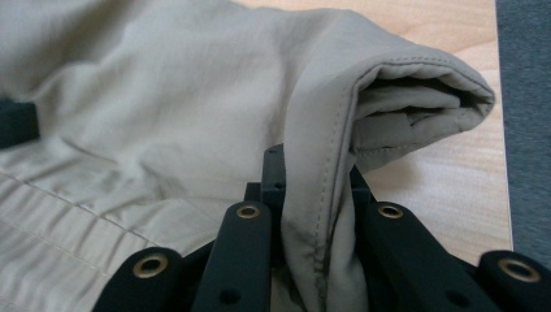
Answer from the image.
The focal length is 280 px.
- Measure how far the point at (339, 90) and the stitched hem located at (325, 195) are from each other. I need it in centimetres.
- Roughly 2.5 cm in a straight line.
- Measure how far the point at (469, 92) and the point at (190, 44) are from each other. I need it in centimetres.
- Roughly 10.9 cm in a straight line.
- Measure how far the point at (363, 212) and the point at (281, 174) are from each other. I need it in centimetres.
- Roughly 2.5 cm in a straight line.
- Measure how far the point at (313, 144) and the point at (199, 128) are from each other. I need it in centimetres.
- Roughly 6.4 cm in a straight line.
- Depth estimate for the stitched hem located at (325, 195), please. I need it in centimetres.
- 6.7 cm, roughly.
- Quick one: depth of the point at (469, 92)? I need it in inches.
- 3.2 in or so.
